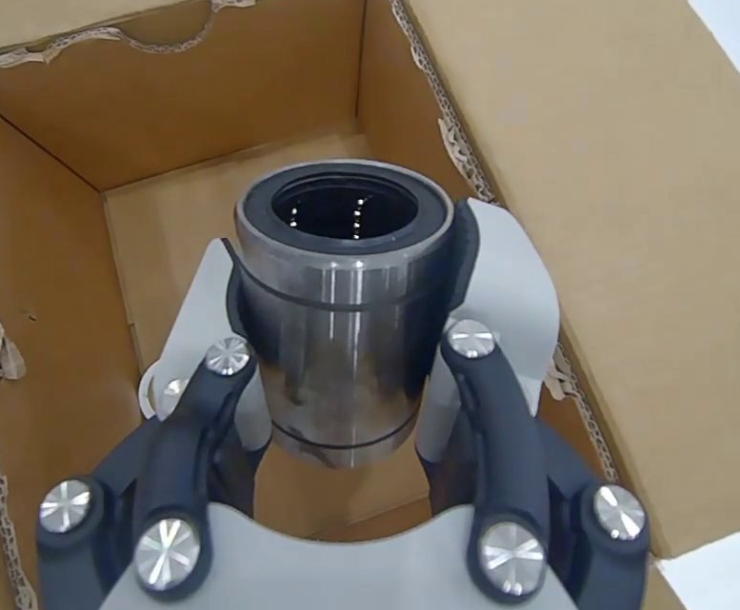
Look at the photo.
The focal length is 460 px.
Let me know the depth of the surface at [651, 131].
7.4 inches.
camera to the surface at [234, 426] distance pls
3.3 inches.
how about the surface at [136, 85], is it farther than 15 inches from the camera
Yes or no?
No.
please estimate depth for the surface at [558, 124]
7.6 inches.
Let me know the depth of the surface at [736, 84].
7.3 inches.
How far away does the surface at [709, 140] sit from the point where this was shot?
7.3 inches.
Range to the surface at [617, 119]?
7.5 inches.
